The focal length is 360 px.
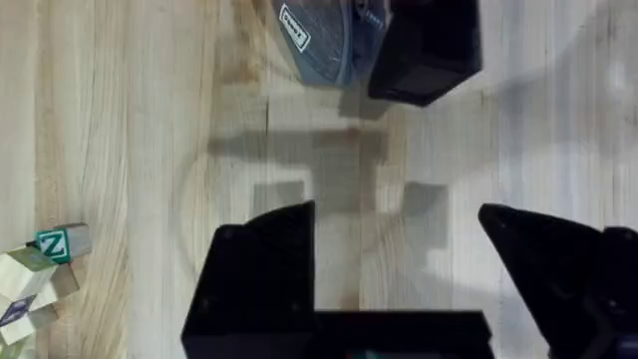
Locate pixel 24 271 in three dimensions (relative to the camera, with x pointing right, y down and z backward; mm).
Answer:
(-240, 73, -298)

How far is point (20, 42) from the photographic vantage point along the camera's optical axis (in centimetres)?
35.8

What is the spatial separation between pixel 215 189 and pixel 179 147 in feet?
0.181

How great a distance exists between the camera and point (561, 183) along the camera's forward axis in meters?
0.356

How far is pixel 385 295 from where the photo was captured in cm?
35.7

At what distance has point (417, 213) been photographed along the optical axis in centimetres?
35.7

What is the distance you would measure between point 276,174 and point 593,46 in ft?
1.099

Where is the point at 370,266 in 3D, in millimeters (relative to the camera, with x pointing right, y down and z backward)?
(53, 82, -357)

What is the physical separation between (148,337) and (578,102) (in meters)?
0.483

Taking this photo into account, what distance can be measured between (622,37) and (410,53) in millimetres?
290

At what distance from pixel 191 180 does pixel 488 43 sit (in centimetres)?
32.1

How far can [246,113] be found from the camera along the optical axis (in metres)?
0.357

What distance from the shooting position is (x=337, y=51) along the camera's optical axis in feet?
0.980

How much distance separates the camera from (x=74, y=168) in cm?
35.8

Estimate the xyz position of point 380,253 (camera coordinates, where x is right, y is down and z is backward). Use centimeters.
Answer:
(6.3, 6.9, -35.7)

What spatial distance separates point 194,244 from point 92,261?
10.3cm

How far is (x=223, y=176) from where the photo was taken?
1.173ft

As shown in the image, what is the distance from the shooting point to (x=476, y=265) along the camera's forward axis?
35.7 centimetres
